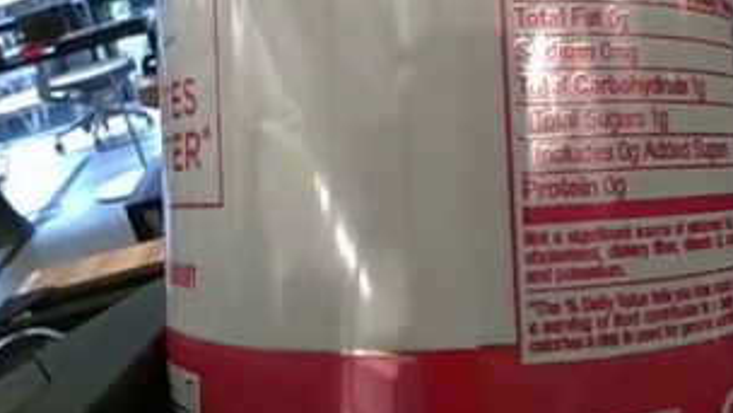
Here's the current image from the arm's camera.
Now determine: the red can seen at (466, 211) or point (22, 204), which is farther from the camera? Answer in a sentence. Point (22, 204) is the farther one.
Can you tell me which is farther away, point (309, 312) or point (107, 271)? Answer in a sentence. Point (107, 271) is farther.
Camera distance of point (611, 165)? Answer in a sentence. Its depth is about 69 millimetres.
